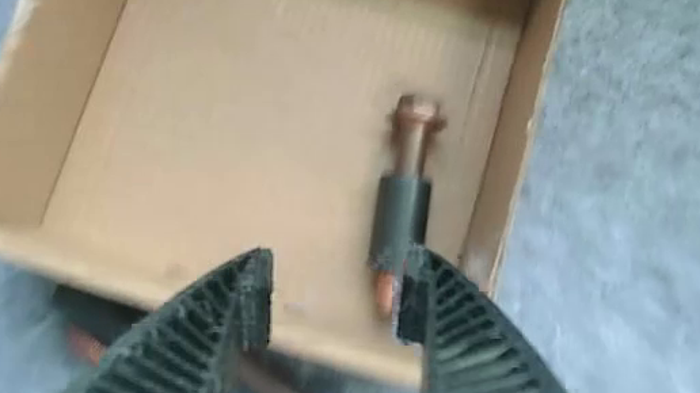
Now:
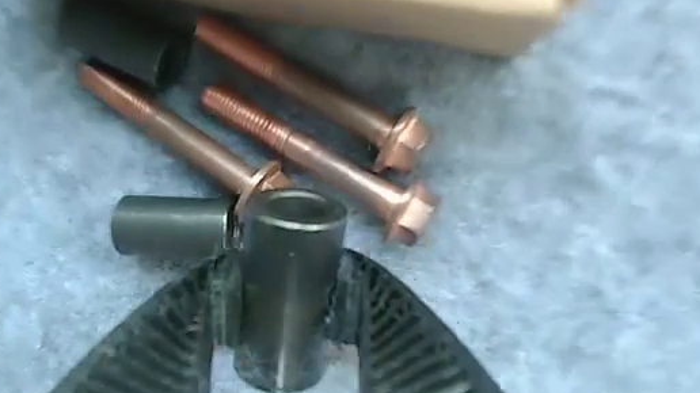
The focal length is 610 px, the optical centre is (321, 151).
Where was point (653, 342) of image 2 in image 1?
out of view
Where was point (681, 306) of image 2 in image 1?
out of view
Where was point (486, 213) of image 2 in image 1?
out of view
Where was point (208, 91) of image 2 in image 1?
hidden
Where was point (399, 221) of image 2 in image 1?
out of view
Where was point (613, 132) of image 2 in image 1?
out of view
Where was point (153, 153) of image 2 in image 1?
out of view
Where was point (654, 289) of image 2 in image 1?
out of view
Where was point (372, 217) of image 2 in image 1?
out of view
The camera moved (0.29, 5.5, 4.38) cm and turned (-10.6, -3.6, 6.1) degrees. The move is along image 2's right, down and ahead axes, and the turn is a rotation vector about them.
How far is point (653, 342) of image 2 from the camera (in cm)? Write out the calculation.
Same point in image 1: out of view, so can't triangulate
Estimated depth ≈ 16.5 cm
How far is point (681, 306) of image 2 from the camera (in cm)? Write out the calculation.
Same point in image 1: out of view, so can't triangulate
Estimated depth ≈ 16.4 cm
